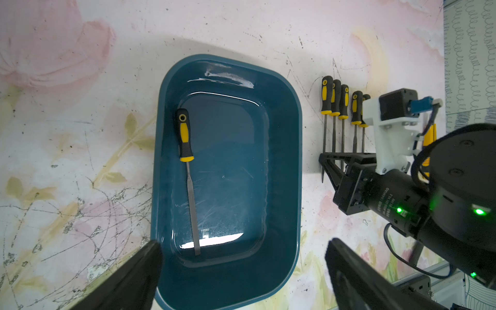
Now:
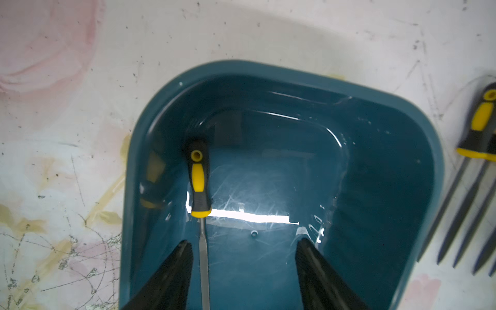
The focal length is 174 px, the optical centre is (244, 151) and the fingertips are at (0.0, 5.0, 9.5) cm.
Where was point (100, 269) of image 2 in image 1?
[103, 226]
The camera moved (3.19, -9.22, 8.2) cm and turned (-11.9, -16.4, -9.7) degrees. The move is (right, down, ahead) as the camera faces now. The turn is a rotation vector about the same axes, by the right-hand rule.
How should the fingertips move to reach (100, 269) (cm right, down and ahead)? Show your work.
Same point in image 1: (103, 226)
Lens distortion: small
Corrected for the turn = (103, 226) rotated by (11.9, 16.4, 9.7) degrees = (170, 162)
Parallax in y = 162 - 269 = -107 px
Pixels from centre = 162 - 151 = 11 px
Depth = (focal length * move down - pixels from centre * move ahead) / parallax = (174 * (-9.22) - 11 * 8.2) / (-107) = (-1604.28 - 90.2) / (-107) = -1694.48 / (-107) = 15.8 cm
Right of the camera ~ -13.1 cm
Down from the camera ~ 10.1 cm
Offset = (right, down, depth) - fingertips = (-13.1, 10.1, 15.8) - (0.0, 5.0, 9.5) = (-13.1, 5.1, 6.3) cm
If I closed now, would that point be between the fingertips? no
